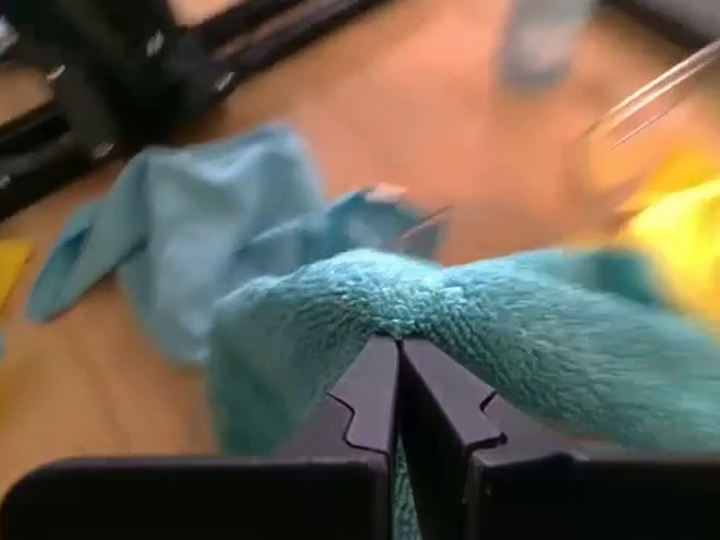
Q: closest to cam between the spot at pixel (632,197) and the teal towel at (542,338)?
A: the teal towel at (542,338)
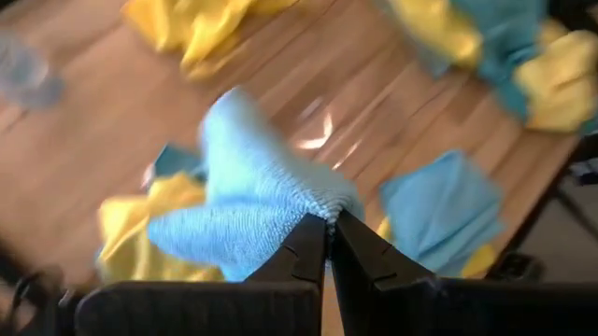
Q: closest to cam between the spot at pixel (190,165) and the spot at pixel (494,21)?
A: the spot at pixel (190,165)
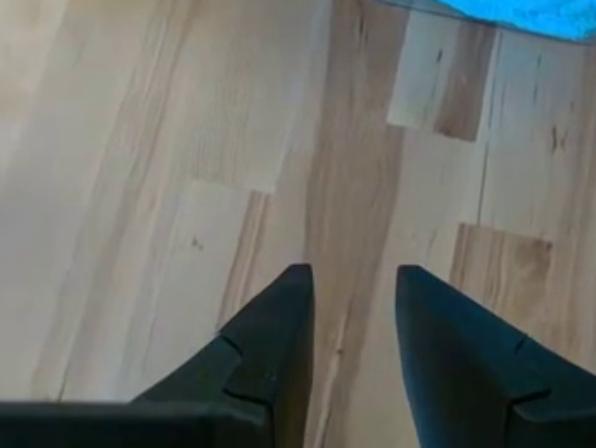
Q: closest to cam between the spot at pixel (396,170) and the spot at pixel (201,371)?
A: the spot at pixel (201,371)
